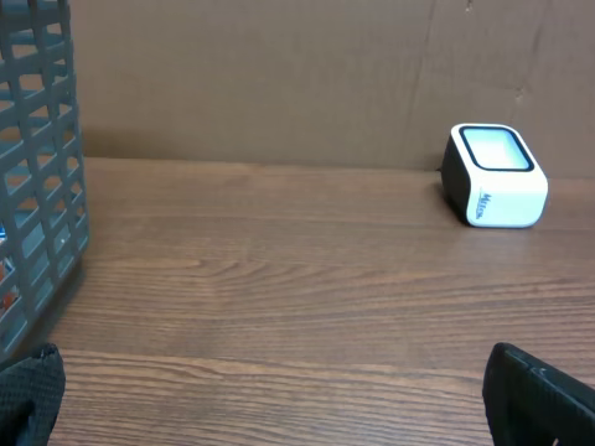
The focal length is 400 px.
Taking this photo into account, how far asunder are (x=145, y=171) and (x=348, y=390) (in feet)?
1.409

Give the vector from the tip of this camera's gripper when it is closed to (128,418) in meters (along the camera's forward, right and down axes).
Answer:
(0.157, -0.102, 0.093)

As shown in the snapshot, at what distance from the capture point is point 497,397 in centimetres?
8.6

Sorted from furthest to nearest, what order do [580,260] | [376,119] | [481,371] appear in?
[376,119] → [580,260] → [481,371]

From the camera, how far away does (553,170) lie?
0.639 m

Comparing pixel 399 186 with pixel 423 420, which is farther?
pixel 399 186

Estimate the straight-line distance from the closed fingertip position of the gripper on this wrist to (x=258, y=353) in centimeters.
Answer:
22.2

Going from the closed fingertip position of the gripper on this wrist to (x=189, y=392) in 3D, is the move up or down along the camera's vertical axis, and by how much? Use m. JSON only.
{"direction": "down", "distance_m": 0.083}

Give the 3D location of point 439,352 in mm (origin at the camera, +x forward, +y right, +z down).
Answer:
(321, 110, 101)

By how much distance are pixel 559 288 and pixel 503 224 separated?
0.105m

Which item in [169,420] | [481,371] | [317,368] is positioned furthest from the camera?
[317,368]

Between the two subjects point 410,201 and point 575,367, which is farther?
point 410,201

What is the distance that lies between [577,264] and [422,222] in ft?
0.522

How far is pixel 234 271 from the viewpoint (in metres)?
0.387

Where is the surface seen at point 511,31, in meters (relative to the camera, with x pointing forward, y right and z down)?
(0.543, 0.277, -0.250)

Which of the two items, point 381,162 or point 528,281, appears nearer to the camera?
point 528,281

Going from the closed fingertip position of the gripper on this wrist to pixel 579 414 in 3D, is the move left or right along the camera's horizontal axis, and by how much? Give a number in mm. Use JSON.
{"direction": "right", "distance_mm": 53}

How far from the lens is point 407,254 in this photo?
1.418 ft

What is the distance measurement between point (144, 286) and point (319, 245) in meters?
0.184

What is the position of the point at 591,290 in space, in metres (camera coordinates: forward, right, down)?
(0.402, 0.280, 0.065)

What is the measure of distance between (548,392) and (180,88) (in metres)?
0.587

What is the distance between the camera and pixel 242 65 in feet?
1.828

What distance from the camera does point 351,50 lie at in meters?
0.551

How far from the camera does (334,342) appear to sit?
0.321 meters

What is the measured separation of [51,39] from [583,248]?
0.541 m

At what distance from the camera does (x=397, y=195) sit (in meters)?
0.553

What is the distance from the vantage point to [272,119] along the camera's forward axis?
59.7cm
